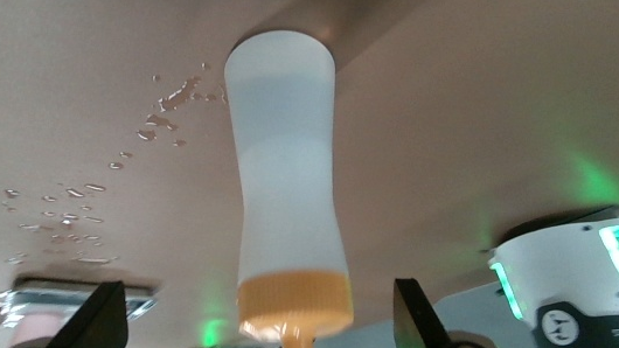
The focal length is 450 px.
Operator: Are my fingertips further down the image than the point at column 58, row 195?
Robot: yes
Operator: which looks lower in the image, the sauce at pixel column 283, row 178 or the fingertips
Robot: the fingertips
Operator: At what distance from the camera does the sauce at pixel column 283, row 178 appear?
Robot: approximately 22.8 cm
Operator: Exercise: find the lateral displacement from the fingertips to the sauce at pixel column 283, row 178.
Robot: 0.7 cm right
